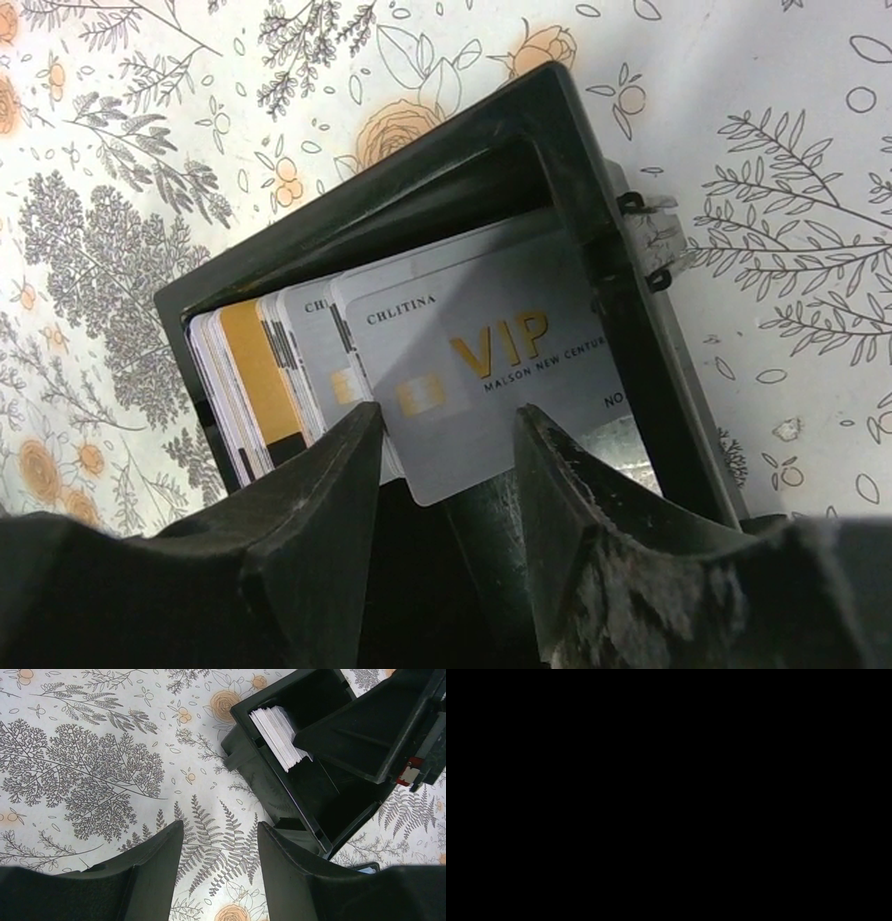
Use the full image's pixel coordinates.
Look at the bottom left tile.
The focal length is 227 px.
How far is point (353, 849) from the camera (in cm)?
28.8
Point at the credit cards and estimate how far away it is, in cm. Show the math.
Location: (278, 737)
Edges: (264, 708), (296, 762)
Apparent size = √((296 − 264)² + (762 − 708)²) = 63 px
Real size ≈ 5.3 cm
Distance from the camera = focal length × real size ÷ apparent size = 227 × 5.3 ÷ 63 = 19.1 cm
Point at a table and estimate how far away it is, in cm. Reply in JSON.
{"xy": [79, 748], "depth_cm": 20.9}
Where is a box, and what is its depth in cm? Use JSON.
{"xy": [274, 795], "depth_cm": 22.1}
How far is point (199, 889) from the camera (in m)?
0.228
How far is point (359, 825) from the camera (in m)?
0.239
